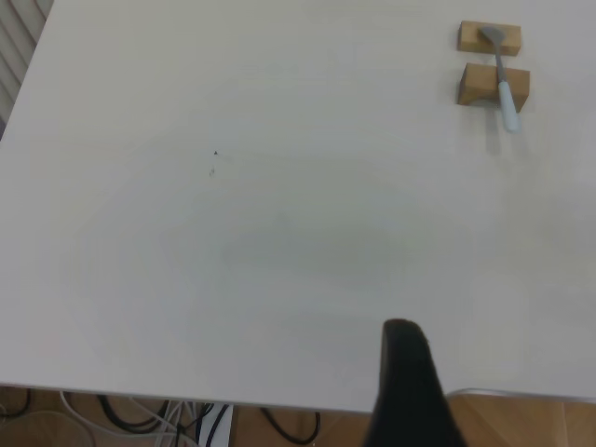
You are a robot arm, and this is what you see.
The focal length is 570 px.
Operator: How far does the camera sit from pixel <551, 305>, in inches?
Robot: 19.6 in
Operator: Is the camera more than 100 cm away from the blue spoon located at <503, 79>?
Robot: no
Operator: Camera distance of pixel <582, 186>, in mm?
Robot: 551 mm
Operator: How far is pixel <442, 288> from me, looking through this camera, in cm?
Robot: 50.7 cm
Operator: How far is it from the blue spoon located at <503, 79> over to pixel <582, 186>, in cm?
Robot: 12.9 cm
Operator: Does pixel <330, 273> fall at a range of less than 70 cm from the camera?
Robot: yes
